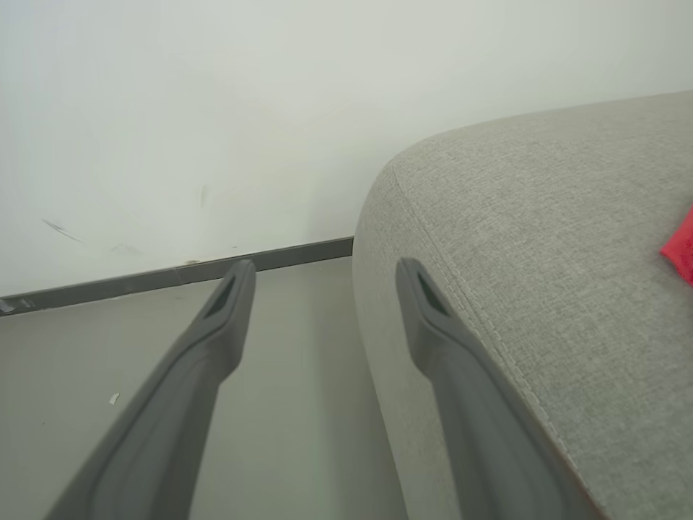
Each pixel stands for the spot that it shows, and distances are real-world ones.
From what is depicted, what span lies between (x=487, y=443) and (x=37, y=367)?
0.755 m

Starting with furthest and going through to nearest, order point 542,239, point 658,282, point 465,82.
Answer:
1. point 465,82
2. point 542,239
3. point 658,282

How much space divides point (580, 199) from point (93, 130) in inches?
22.62

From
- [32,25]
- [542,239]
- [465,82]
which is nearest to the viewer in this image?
[542,239]

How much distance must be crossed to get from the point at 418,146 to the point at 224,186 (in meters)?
0.366

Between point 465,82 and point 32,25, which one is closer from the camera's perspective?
point 32,25

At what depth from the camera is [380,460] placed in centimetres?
44.9

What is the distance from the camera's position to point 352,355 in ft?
1.841

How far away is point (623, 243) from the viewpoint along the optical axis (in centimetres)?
17.9

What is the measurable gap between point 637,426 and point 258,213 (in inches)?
22.18

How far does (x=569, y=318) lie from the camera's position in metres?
0.163

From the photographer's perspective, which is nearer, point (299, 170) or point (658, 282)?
point (658, 282)

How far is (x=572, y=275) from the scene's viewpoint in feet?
0.573

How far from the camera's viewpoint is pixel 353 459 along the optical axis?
1.479 feet

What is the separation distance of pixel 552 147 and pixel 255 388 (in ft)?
1.534

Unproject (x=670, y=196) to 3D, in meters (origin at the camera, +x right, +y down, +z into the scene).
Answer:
(0.167, -0.033, 0.196)

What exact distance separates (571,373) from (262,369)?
1.534 ft

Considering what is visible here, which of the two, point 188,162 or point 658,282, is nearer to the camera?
point 658,282

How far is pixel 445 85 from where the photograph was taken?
1.754 ft

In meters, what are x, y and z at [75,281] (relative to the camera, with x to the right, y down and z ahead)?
(-0.519, 0.041, 0.631)

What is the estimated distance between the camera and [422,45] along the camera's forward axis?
0.491 meters

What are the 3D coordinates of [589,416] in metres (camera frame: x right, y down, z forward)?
(0.091, 0.059, 0.141)

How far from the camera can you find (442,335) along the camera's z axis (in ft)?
0.269
